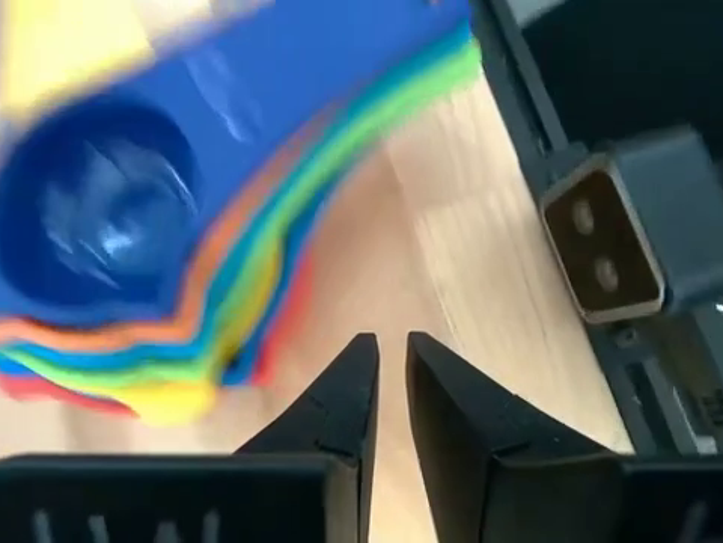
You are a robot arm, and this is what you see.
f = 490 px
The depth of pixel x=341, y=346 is 0.16 m.
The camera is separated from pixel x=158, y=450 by 0.16 m.
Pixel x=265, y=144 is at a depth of 0.09 m.
